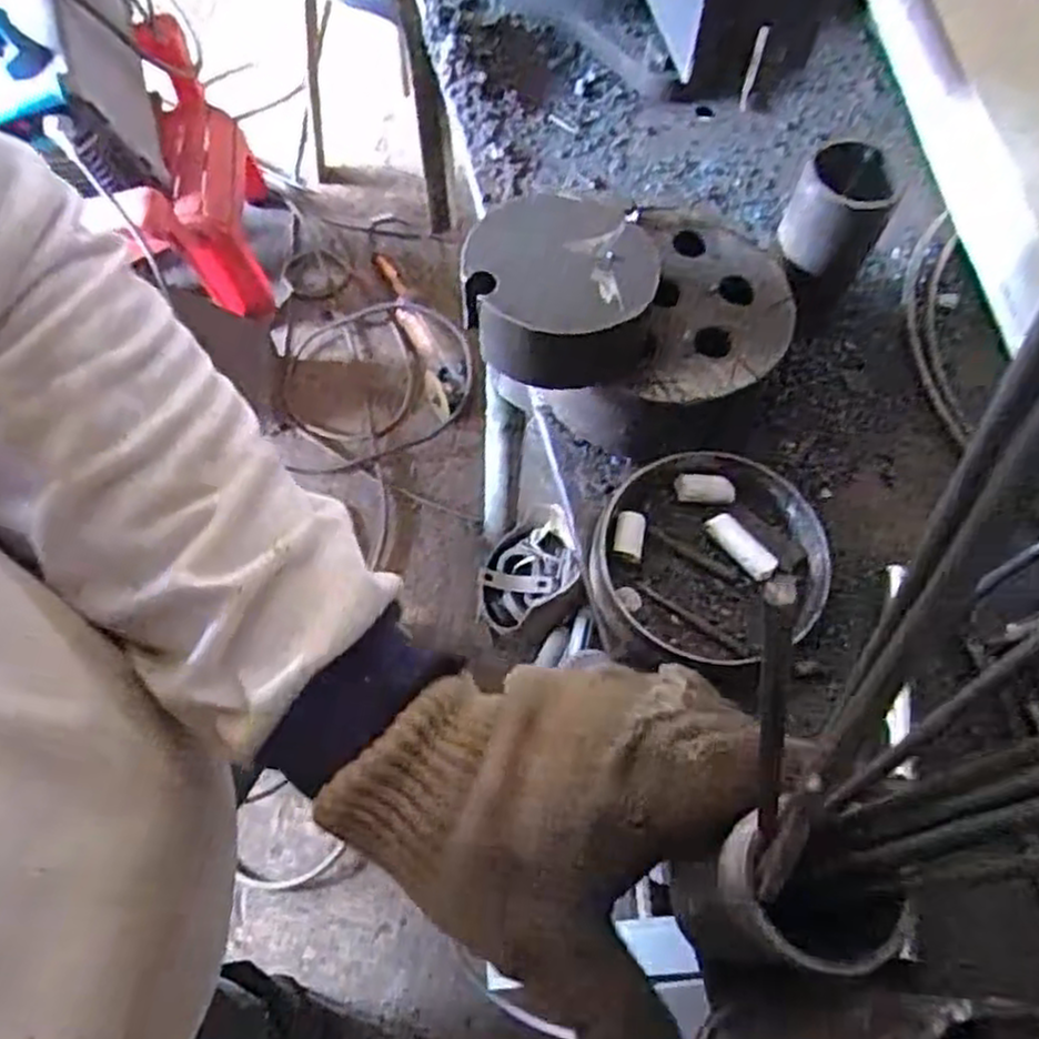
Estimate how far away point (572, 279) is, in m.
0.31
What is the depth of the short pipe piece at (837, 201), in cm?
35.3
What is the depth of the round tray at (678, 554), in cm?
34.0
